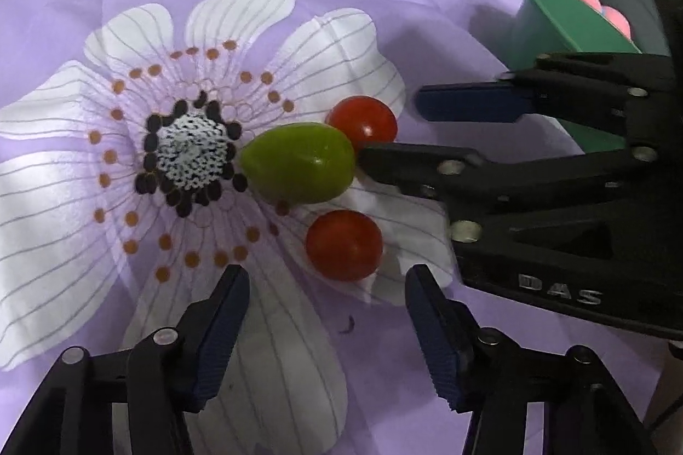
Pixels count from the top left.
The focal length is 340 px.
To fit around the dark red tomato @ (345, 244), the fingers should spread 0.029 m.
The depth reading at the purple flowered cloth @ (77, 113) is 0.111 m.
